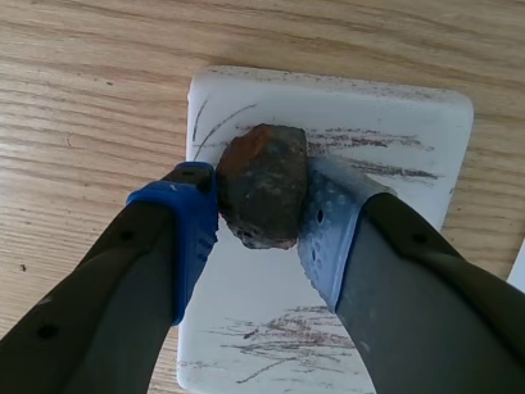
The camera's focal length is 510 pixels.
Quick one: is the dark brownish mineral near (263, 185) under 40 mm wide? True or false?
true

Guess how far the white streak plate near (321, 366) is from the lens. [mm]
It's roughly 143 mm from the lens.

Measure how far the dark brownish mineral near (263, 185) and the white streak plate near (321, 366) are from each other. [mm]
Close to 57 mm.

